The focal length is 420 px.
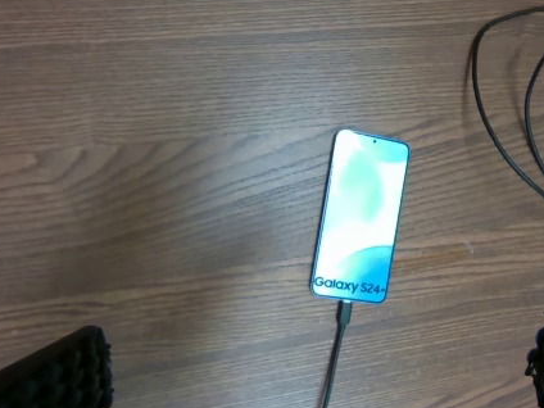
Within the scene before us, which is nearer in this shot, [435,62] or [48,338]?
[48,338]

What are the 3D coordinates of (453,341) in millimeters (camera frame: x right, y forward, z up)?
(187, 413, -142)

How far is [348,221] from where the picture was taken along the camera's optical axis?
1.279ft

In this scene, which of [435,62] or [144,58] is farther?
[435,62]

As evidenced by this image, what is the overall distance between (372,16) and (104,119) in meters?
0.268

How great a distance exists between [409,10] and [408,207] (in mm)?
196

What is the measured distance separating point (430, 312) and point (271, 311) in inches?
6.38

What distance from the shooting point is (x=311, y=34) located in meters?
0.392

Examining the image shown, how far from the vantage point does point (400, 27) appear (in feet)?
1.319

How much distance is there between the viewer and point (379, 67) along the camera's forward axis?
0.400m

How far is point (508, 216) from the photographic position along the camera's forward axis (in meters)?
0.418

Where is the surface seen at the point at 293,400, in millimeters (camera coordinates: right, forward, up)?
(21, 394, -187)

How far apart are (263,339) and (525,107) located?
1.151ft

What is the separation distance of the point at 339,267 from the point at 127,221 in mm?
194

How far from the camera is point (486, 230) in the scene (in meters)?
0.415

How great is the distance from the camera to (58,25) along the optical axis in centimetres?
36.7

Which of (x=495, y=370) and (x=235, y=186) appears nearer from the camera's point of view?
(x=235, y=186)

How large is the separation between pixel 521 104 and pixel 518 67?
0.130ft

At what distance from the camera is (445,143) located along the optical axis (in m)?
0.409

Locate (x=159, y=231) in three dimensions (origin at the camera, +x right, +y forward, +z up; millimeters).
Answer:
(-98, 377, -24)

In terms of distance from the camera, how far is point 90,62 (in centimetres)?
37.0
